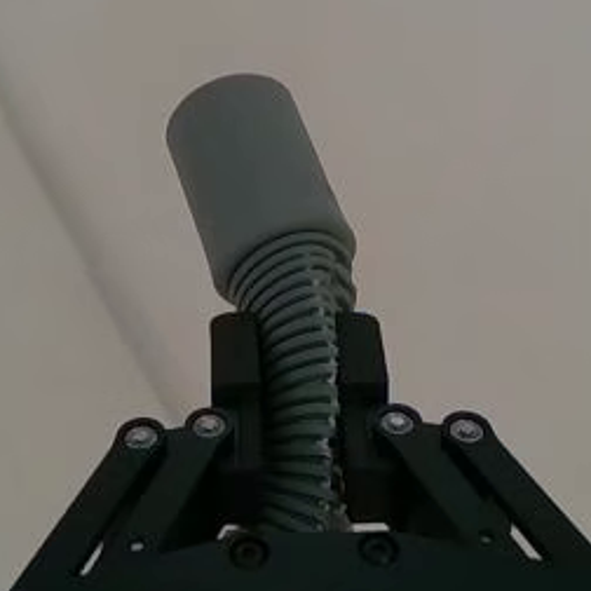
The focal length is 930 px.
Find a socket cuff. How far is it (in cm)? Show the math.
Position in the image: (254, 174)
Endpoints: (189, 204), (318, 159)
Size in pixels = sqrt((318 - 189)^2 + (204 - 159)^2) = 137 px
Real size: about 2.6 cm
Distance from the camera = focal length * real size / size in pixels = 930 * 2.6 / 137 = 17.6 cm
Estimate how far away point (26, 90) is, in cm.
48.9
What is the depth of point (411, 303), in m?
0.428
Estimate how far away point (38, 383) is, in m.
0.375
